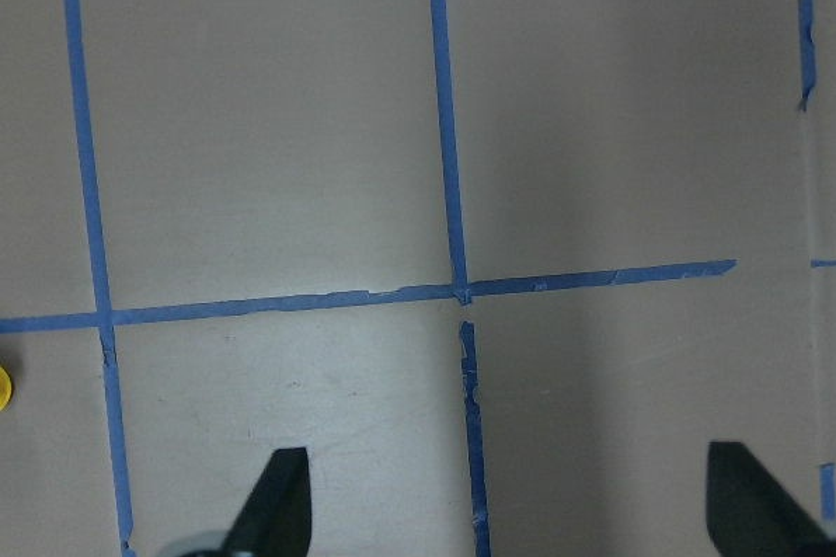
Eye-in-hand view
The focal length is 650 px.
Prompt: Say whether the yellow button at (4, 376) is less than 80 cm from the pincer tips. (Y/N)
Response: Y

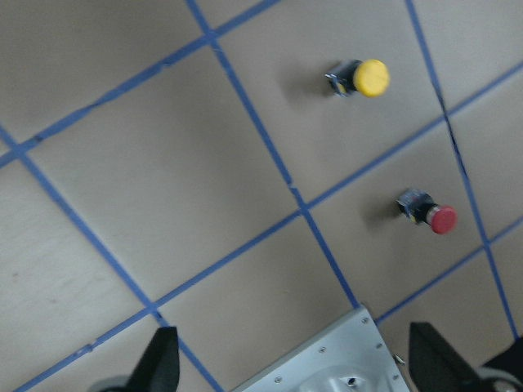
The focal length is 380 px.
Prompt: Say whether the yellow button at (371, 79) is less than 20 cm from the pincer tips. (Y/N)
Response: N

